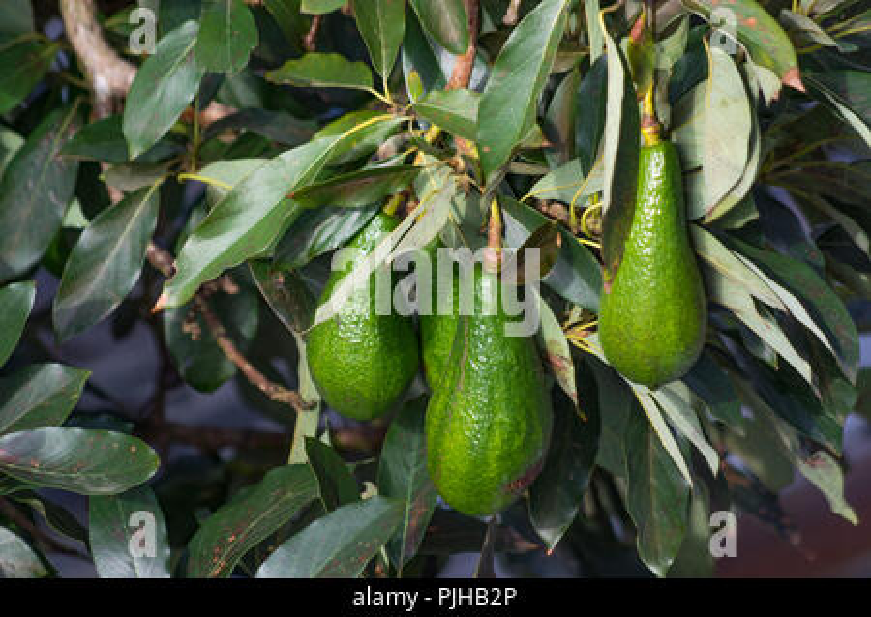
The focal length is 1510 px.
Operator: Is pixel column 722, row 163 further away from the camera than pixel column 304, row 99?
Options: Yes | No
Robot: No
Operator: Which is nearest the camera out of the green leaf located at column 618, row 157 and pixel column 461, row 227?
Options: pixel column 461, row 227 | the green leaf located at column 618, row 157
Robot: the green leaf located at column 618, row 157
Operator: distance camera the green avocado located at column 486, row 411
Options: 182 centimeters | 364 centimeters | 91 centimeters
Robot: 91 centimeters
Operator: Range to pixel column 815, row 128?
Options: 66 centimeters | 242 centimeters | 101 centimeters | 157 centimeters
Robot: 101 centimeters
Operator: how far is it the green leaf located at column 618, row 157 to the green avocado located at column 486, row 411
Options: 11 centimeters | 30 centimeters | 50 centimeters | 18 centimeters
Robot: 18 centimeters
